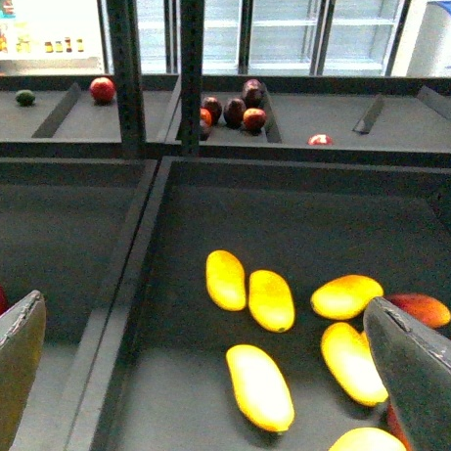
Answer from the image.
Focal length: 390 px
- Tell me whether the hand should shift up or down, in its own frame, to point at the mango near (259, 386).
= down
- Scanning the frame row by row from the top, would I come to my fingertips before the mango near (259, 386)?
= yes
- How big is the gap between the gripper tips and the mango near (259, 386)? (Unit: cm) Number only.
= 41.4
